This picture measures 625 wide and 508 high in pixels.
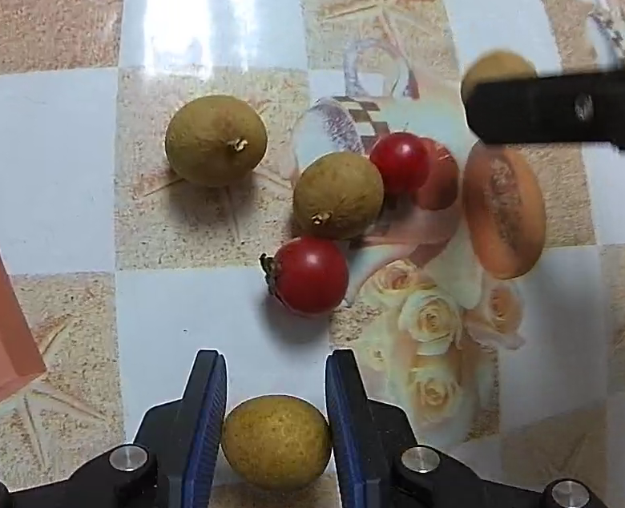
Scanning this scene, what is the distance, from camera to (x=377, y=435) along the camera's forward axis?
88mm

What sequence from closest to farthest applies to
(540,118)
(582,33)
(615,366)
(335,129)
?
(540,118) → (335,129) → (615,366) → (582,33)

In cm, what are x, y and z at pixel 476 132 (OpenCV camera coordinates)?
(4.6, -3.4, 13.1)

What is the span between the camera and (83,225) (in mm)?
134

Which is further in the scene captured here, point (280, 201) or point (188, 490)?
point (280, 201)

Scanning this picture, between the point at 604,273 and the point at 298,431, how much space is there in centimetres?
15.7

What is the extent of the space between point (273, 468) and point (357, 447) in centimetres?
3.1

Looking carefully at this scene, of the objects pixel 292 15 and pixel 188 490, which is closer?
pixel 188 490

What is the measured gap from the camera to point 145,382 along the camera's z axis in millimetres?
133

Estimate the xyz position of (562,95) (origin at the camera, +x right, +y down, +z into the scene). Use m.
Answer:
(0.059, -0.036, 0.100)

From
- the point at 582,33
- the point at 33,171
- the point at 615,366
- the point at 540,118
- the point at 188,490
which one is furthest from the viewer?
the point at 582,33

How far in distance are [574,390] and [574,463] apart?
0.104ft

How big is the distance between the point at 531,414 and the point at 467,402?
3.2cm

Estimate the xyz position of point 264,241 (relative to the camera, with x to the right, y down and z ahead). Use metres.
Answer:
(-0.015, -0.004, 0.149)

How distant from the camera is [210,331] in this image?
14.1 cm

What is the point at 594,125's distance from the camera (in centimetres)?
9.7

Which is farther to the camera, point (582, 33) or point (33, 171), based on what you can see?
point (582, 33)

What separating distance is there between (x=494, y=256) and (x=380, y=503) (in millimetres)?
120

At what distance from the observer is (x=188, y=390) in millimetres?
101

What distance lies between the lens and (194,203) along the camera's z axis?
14.4 centimetres

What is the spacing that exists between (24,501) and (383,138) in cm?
13.7

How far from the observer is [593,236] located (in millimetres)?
189

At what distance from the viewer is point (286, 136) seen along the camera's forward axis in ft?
0.509
